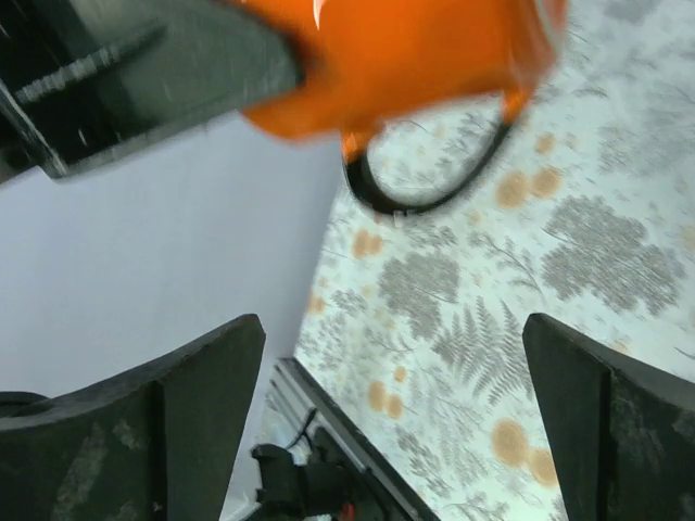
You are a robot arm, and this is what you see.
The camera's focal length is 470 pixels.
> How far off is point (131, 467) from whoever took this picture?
8.1 cm.
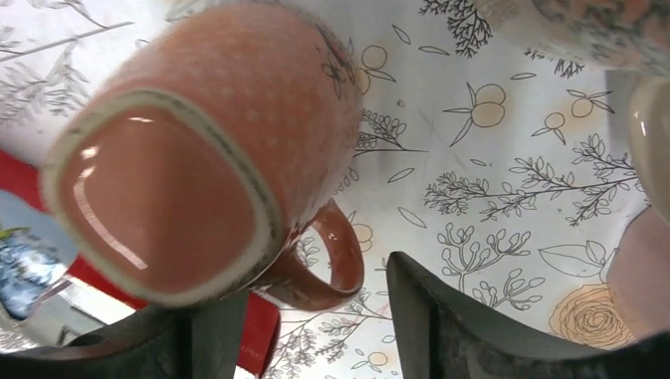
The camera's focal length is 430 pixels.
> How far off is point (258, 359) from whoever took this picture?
16.9 cm.
